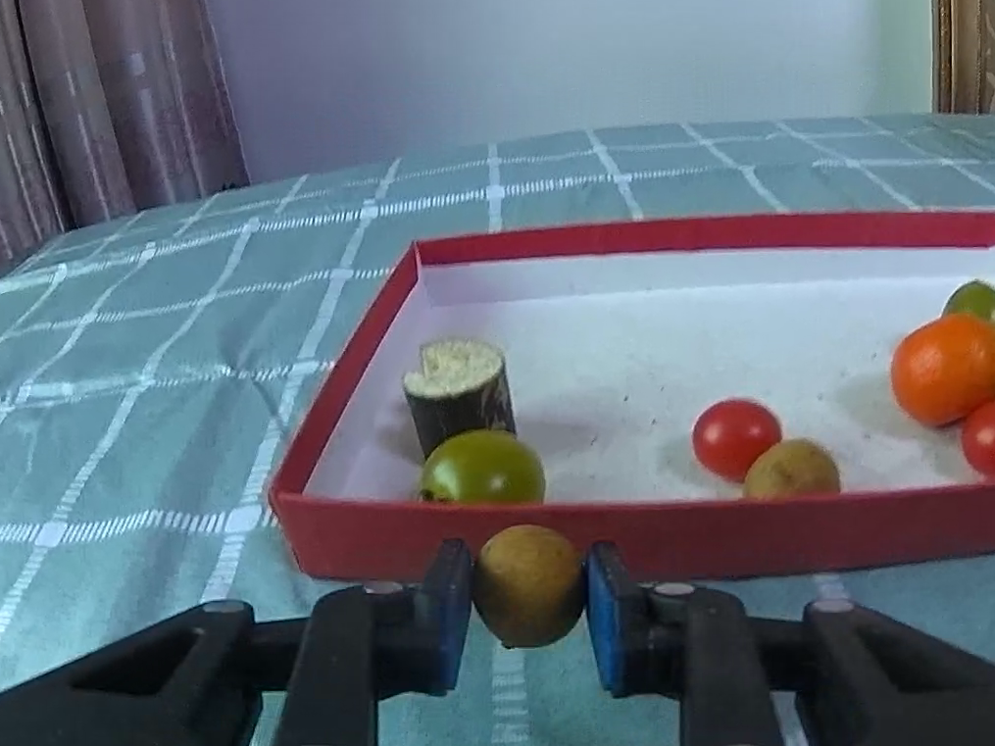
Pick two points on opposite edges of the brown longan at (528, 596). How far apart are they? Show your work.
Real size ≈ 2.2 cm
Edge pixels: (526, 524), (531, 648)
Apparent size = √((531 - 526)² + (648 - 524)²) = 124 px
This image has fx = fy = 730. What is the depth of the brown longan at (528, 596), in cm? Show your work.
Depth = focal length · real size / apparent size = 730 · 2.2 / 124 = 13.0 cm
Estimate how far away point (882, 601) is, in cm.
17.4
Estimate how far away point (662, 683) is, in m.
0.093
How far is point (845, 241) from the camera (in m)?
0.323
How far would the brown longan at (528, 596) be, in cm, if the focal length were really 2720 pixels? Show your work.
Depth = focal length · real size / apparent size = 2720 · 2.2 / 124 = 48.3 cm
